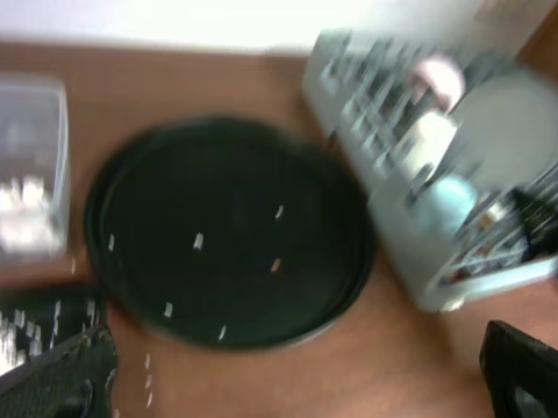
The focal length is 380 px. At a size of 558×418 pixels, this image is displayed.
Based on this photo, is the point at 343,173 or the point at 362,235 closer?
the point at 362,235

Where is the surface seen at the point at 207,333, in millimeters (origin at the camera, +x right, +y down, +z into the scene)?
(-74, 130, 395)

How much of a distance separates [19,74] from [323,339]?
0.574m

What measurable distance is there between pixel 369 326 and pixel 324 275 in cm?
8.0

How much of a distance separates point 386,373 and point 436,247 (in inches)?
6.28

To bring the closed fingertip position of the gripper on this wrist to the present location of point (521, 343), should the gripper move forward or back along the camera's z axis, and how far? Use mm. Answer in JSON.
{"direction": "back", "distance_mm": 18}

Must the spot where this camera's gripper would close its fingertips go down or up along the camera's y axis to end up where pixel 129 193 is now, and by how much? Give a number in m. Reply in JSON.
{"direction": "up", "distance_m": 0.053}

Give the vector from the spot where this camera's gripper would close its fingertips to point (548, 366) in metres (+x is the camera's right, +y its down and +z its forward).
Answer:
(0.046, -0.004, -0.027)

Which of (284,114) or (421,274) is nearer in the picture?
(421,274)

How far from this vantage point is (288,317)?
42.6cm

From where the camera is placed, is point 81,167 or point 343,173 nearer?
point 81,167

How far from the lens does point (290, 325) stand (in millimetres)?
419

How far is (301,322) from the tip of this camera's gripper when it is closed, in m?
0.344

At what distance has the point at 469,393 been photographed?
41.7cm

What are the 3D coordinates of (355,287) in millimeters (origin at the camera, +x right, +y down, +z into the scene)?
(93, 96, 455)

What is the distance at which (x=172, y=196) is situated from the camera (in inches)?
19.38

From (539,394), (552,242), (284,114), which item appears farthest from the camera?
(284,114)

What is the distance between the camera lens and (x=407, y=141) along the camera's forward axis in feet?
1.858

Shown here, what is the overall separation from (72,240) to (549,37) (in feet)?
3.671

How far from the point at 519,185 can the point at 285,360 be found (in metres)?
0.434

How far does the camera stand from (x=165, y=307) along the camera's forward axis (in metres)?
0.404

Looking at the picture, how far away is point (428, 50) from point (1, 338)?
0.817 metres

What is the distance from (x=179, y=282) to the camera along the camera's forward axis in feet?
1.391

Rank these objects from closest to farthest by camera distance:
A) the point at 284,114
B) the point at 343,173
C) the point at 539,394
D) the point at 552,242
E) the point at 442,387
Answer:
the point at 539,394 < the point at 552,242 < the point at 442,387 < the point at 343,173 < the point at 284,114

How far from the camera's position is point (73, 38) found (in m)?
0.653

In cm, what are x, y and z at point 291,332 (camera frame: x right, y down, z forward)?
(1.4, 13.6, 41.4)

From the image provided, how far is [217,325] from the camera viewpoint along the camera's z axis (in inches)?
15.88
